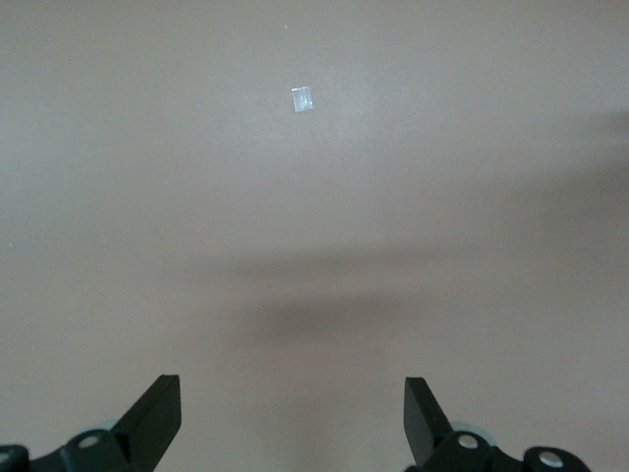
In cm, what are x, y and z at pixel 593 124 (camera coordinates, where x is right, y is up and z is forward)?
(36.6, 15.4, 50.1)

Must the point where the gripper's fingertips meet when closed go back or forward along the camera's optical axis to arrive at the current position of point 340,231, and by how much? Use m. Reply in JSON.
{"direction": "forward", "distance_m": 0.375}

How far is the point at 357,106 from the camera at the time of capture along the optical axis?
50.2 centimetres

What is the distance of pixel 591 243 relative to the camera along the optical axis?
1.754ft

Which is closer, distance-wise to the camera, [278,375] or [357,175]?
[357,175]

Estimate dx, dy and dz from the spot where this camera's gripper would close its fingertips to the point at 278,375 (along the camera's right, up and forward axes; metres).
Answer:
(-0.050, -0.146, 0.424)

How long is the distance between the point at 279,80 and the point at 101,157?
0.881 ft

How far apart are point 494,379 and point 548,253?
0.21m

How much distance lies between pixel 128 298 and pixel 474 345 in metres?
0.52

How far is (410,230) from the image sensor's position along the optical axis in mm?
536

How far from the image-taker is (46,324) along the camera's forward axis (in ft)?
1.90

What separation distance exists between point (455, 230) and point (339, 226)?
16.3cm

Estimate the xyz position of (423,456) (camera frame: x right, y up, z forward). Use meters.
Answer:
(0.034, -0.070, 0.122)

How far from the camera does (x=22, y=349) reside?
0.59 meters

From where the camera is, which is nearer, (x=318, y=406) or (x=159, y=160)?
(x=159, y=160)

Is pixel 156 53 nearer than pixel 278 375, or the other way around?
pixel 156 53

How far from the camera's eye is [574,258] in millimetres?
540

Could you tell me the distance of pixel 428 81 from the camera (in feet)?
1.62

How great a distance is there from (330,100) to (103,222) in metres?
0.36

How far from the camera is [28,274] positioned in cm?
56.3

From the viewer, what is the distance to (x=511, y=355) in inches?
22.57

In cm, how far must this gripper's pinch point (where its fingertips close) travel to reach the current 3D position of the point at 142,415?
6.4

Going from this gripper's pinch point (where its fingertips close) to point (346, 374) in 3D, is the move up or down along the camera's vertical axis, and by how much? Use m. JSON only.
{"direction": "down", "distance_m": 0.144}

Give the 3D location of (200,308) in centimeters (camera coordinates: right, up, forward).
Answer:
(-17.6, -10.2, 56.8)

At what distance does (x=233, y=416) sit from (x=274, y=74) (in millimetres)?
516
